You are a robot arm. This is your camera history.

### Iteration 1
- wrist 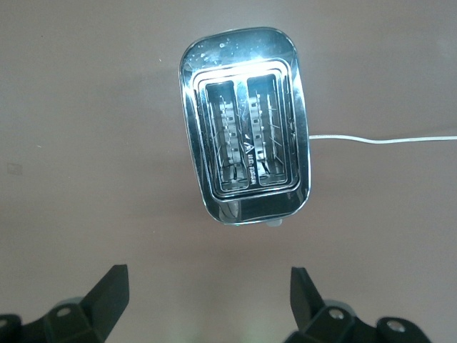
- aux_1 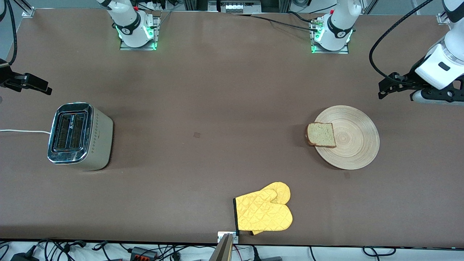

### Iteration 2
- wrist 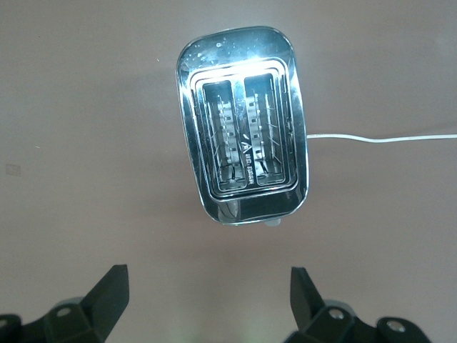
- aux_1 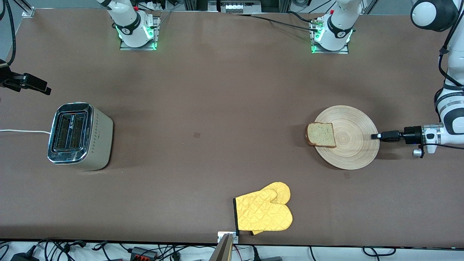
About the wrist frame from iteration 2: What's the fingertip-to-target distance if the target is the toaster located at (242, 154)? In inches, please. about 8.6 in
